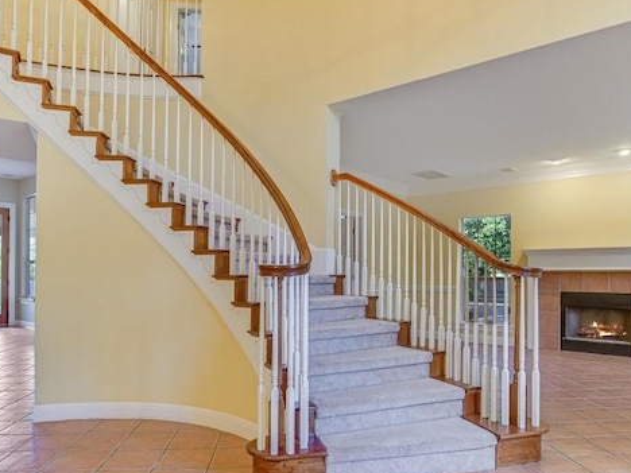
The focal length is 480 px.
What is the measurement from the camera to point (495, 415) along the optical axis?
3008mm

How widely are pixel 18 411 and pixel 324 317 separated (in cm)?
266

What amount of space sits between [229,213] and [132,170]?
925 mm

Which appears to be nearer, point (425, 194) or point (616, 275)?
point (616, 275)

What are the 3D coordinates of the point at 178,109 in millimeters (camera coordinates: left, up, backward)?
(1140, 1049, -4098)

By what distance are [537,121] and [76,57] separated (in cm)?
438

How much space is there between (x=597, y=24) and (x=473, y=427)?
2.57m

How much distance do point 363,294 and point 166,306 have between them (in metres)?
1.62

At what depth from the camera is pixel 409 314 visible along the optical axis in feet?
12.6

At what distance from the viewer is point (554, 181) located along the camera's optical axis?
7173mm

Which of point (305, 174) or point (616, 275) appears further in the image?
point (616, 275)

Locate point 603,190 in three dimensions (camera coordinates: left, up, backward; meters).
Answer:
(-4.09, 0.64, -6.77)

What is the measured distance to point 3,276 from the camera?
30.8 feet

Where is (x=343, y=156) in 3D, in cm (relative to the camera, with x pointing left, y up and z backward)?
(-36, 103, -632)

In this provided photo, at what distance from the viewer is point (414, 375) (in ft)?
11.1

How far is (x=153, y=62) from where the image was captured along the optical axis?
3.93 meters

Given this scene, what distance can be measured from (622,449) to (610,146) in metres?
3.91

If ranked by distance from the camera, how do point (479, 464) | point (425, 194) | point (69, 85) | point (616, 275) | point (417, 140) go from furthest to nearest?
point (425, 194) → point (616, 275) → point (417, 140) → point (69, 85) → point (479, 464)

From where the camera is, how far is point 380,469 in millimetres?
2607

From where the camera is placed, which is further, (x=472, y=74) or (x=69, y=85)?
(x=69, y=85)

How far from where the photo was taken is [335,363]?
3164 mm

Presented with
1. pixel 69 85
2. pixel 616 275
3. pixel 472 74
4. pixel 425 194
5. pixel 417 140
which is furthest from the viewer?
pixel 425 194

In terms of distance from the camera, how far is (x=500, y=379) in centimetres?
302
